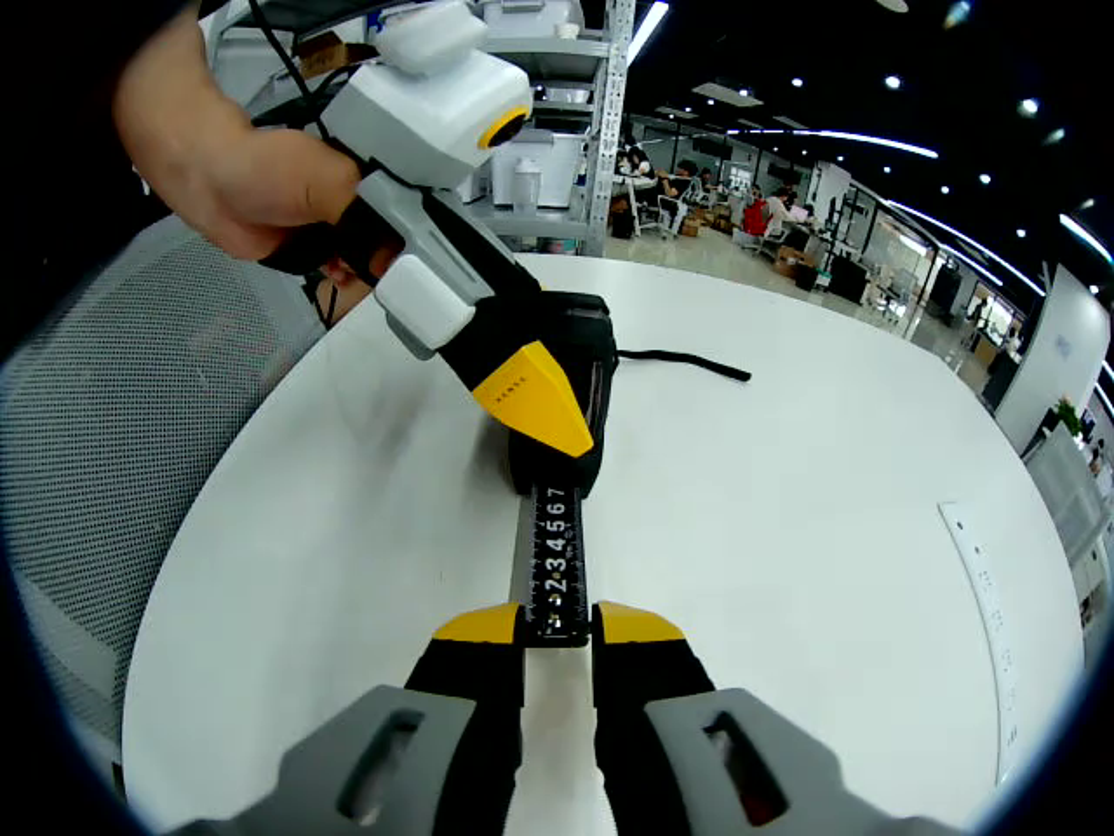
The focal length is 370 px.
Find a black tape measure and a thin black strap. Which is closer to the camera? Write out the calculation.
Black tape measure: at (559, 617), depth ≈ 11.5 cm
Thin black strap: at (733, 373), depth ≈ 27.7 cm
Compare the depths: 11.5 < 27.7
Answer: black tape measure
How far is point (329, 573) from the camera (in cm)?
13.5
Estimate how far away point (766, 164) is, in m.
3.982
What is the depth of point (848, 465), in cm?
21.5
